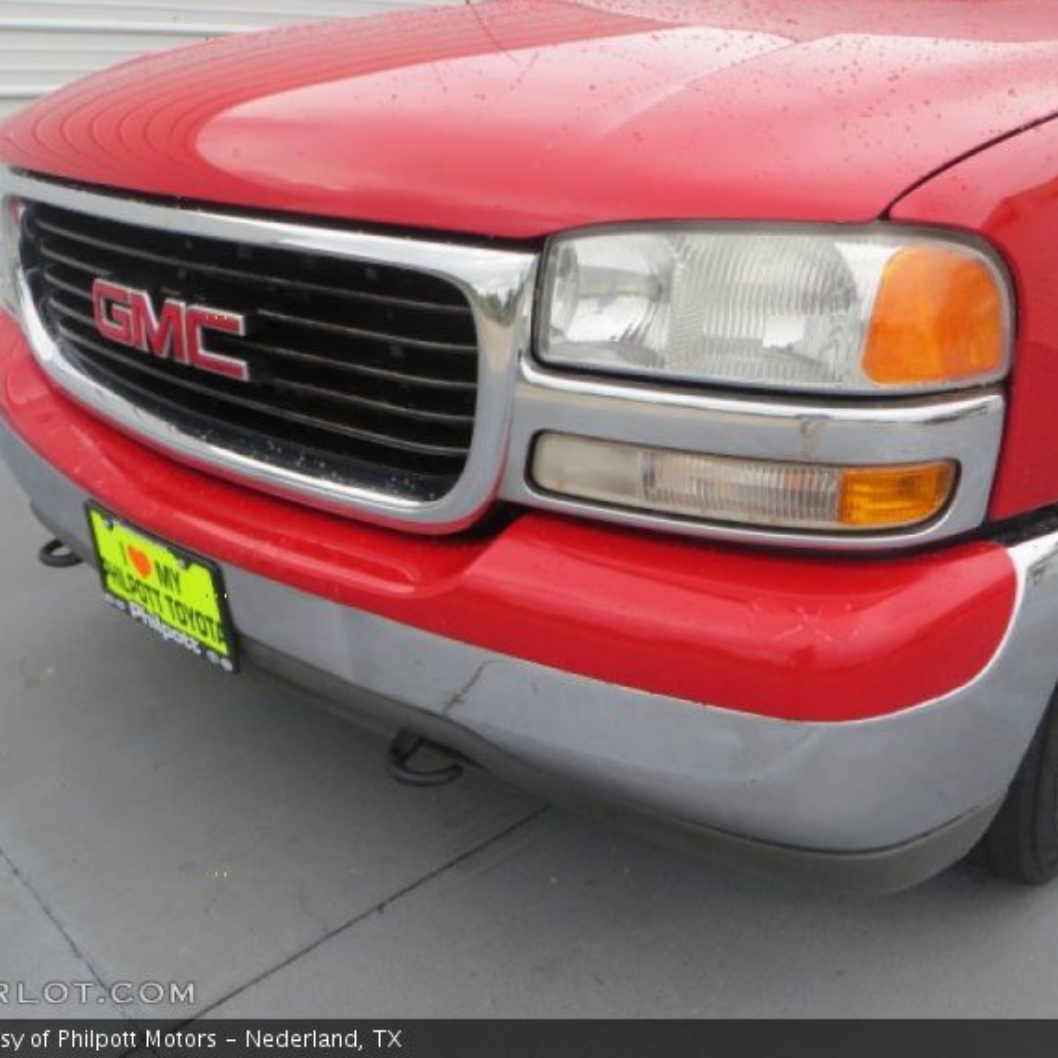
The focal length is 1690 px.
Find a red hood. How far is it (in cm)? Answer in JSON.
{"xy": [617, 99], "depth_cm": 188.2}
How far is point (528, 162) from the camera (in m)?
1.806
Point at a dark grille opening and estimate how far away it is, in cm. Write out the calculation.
Pixel: (297, 346)
Endpoints: (23, 257), (472, 420)
Apparent span = sqrt((472 - 23)^2 + (420 - 257)^2) = 478 px
Physical span: about 57.4 cm
Depth = focal length * physical span / apparent span = 1690 * 57.4 / 478 = 202.9 cm
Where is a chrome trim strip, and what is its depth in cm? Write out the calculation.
Pixel: (680, 735)
Endpoints: (41, 513), (1021, 750)
Apparent span = sqrt((1021 - 41)^2 + (750 - 513)^2) = 1008 px
Physical span: about 108.5 cm
Depth = focal length * physical span / apparent span = 1690 * 108.5 / 1008 = 181.9 cm
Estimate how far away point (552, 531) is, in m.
1.841
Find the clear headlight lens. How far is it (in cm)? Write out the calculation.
Pixel: (778, 309)
Endpoints: (541, 301), (1008, 320)
Apparent span = sqrt((1008 - 541)^2 + (320 - 301)^2) = 467 px
Physical span: about 48.2 cm
Depth = focal length * physical span / apparent span = 1690 * 48.2 / 467 = 174.4 cm
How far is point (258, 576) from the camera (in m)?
2.001
